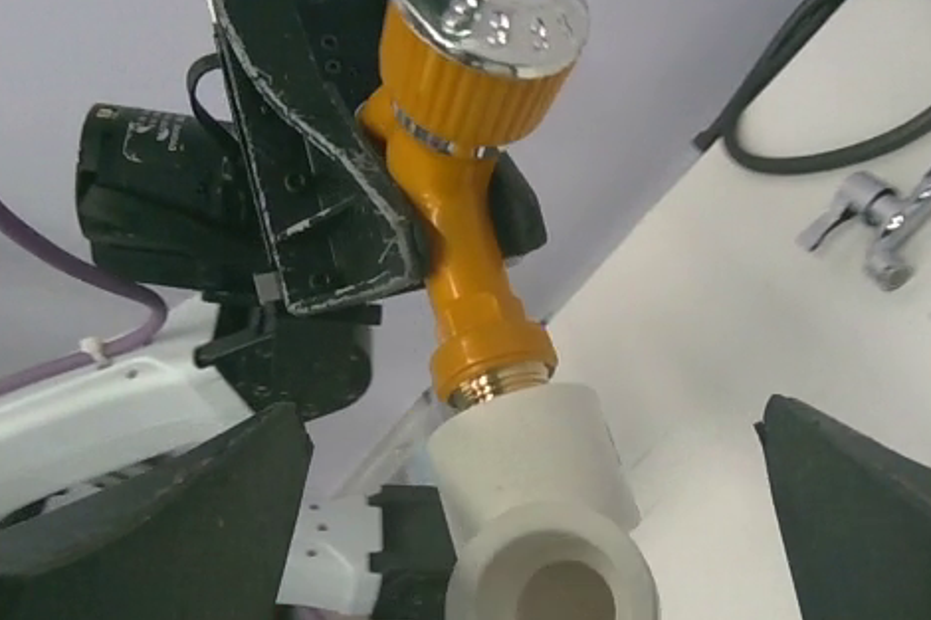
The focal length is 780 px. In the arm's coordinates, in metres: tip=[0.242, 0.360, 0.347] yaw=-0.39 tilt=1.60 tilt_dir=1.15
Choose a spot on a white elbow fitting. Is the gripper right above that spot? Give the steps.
White elbow fitting: pixel (525, 521)
Where the gripper would land: (535, 416)
Offset right in the picture ≈ 0.000 m
Offset up in the picture ≈ -0.023 m
Picture right, in the arm's axes = (cos(yaw), sin(yaw)) = (cos(-0.39), sin(-0.39)) = (0.925, -0.380)
Picture up, in the arm's axes = (-sin(yaw), cos(yaw)) = (0.380, 0.925)
Move = offset right × picture right + offset up × picture up = 0.000 × (0.925, -0.380) + (-0.023) × (0.380, 0.925) = (-0.009, -0.021) m
Target = tip + move = (0.242, 0.360) + (-0.009, -0.021) = (0.233, 0.339) m
Length of the move = √((-0.009)² + (-0.021)²) = 0.023 m
Lined up (within 0.02 m)? 0.023 ≥ 0.02, so no
